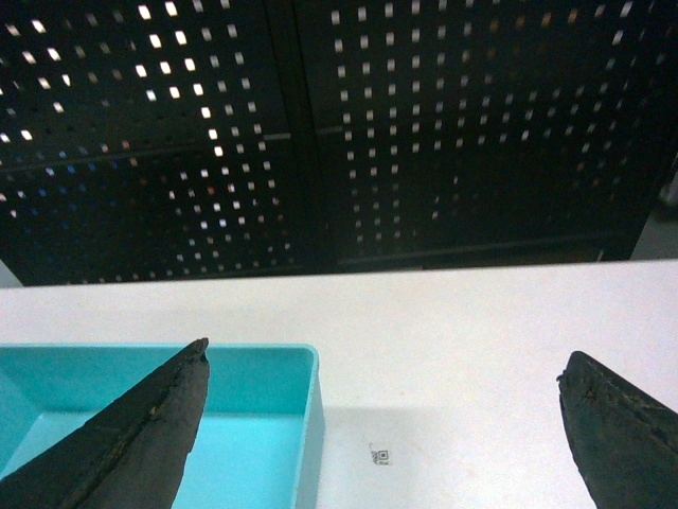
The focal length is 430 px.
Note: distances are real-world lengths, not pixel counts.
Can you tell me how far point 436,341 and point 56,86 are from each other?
2.216 feet

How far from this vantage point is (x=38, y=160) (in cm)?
72.8

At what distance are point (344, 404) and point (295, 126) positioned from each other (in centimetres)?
46.9

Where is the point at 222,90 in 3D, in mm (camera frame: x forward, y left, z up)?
(655, 192, 268)

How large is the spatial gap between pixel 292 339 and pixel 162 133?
0.45 metres

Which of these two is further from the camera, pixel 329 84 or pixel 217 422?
pixel 329 84

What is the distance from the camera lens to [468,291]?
0.51m

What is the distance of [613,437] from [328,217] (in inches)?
29.55

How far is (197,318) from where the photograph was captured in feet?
1.74

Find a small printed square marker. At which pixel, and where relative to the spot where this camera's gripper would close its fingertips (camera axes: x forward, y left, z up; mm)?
[379, 456], offset (268, -20, -146)

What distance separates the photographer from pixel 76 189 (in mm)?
769

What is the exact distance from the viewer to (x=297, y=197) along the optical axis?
787mm

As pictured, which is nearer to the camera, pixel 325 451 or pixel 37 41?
pixel 325 451

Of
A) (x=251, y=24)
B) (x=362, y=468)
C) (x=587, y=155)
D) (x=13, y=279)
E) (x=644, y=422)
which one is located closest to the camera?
(x=644, y=422)

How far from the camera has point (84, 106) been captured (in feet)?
2.20

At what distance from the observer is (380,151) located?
73.0cm

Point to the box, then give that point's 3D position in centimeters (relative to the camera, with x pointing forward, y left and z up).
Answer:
[243,424], at (40.3, 9.8, -15.4)

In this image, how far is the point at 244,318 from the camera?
1.703 feet

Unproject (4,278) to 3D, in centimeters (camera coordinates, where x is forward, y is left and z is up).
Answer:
(88.8, 72.0, -3.2)
